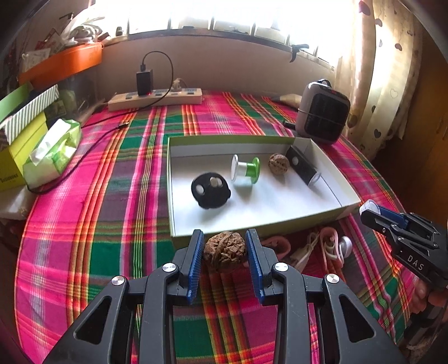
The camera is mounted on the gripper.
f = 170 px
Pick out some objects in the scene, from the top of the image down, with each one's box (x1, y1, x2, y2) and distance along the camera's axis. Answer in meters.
- black power adapter: [136, 67, 153, 96], 0.328 m
- gray portable speaker: [295, 80, 350, 144], 0.288 m
- white power strip: [108, 88, 202, 111], 0.371 m
- white shallow box: [167, 135, 360, 249], 0.204 m
- green and white spool: [231, 155, 260, 184], 0.206 m
- black round object: [191, 172, 231, 209], 0.177 m

